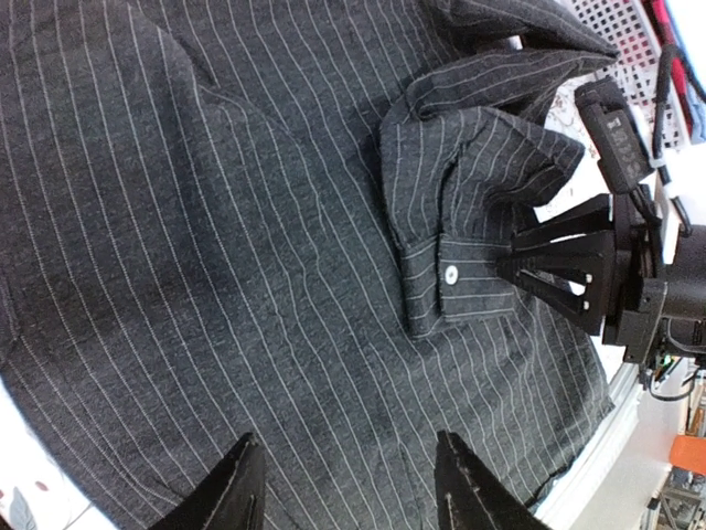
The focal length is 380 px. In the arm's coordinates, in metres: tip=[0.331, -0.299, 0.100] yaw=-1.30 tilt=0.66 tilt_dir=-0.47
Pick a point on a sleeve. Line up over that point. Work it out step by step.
Sleeve: at (469, 159)
Spot straight below the gripper: (267, 374)
Gap right in the picture ≈ 0.108 m
Gap up in the picture ≈ 0.111 m
Picture right, in the arm's axes = (cos(yaw), sin(yaw)) = (cos(-1.30), sin(-1.30)) = (0.267, -0.964)
Picture up, in the arm's axes = (-sin(yaw), cos(yaw)) = (0.964, 0.267)
Move = gap right × picture right + gap up × picture up = 0.108 × (0.267, -0.964) + 0.111 × (0.964, 0.267) = (0.136, -0.074) m
New position = tip + move = (0.331, -0.299) + (0.136, -0.074) = (0.467, -0.373) m
Distance to move = √(0.136² + (-0.074)²) = 0.155 m
Already lined up (within 0.02 m)? 0.155 ≥ 0.02, so no
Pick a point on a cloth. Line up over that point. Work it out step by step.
Cloth: at (214, 214)
Spot straight below the gripper: (267, 374)
Gap right in the picture ≈ -0.026 m
Gap up in the picture ≈ 0.072 m
Picture right, in the arm's axes = (cos(yaw), sin(yaw)) = (cos(-1.30), sin(-1.30)) = (0.267, -0.964)
Picture up, in the arm's axes = (-sin(yaw), cos(yaw)) = (0.964, 0.267)
Move = gap right × picture right + gap up × picture up = -0.026 × (0.267, -0.964) + 0.072 × (0.964, 0.267) = (0.062, 0.044) m
New position = tip + move = (0.331, -0.299) + (0.062, 0.044) = (0.393, -0.255) m
Distance to move = √(0.062² + 0.044²) = 0.076 m
Already lined up (within 0.02 m)? 0.076 ≥ 0.02, so no
